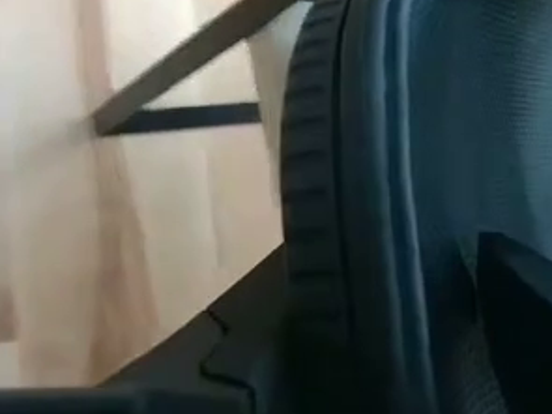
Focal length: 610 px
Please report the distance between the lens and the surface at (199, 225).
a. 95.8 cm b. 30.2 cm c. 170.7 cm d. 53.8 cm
b
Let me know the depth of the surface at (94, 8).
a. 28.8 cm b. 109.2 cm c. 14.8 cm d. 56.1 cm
a
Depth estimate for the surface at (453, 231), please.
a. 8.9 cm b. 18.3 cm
a
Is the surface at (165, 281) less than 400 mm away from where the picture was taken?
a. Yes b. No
a
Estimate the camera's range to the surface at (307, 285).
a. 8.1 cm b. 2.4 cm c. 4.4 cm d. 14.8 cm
a
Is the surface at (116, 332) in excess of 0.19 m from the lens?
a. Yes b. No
a
